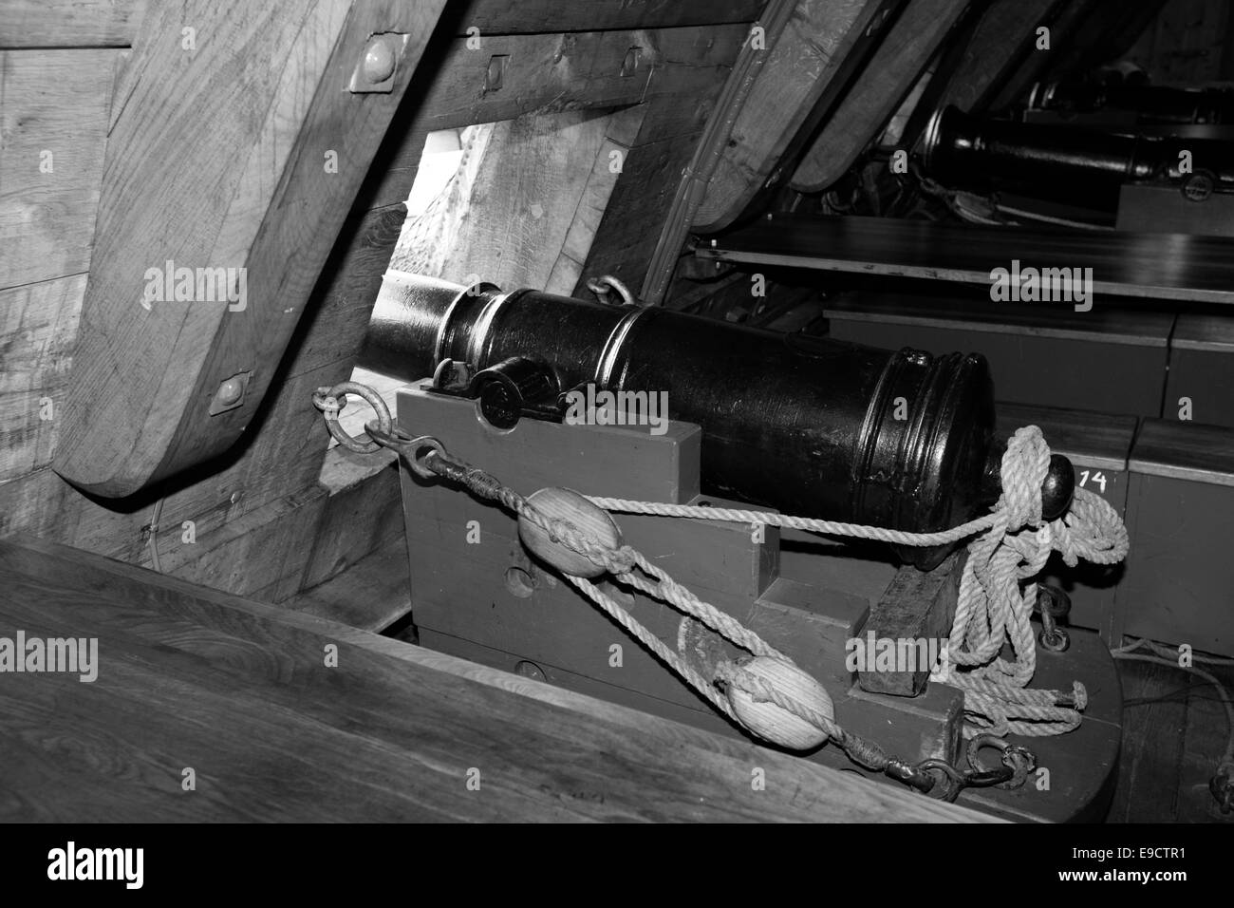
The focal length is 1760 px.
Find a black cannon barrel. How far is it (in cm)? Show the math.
Position in the image: (740, 401)
Edge pixels: (381, 302), (1066, 484)
Size in pixels = √((1066 - 381)² + (484 - 302)²) = 709 px
Real size ≈ 110.3 cm
Distance from the camera = focal length × real size / size in pixels = 1760 × 110.3 / 709 = 273.8 cm
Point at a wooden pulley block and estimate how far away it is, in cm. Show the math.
Position in the image: (579, 520)
Edge pixels: (527, 500), (618, 547)
Size in pixels = √((618 - 527)² + (547 - 500)²) = 102 px
Real size ≈ 15.1 cm
Distance from the camera = focal length × real size / size in pixels = 1760 × 15.1 / 102 = 260.5 cm
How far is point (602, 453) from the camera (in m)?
2.69
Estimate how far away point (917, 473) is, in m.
2.62
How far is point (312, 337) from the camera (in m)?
2.95
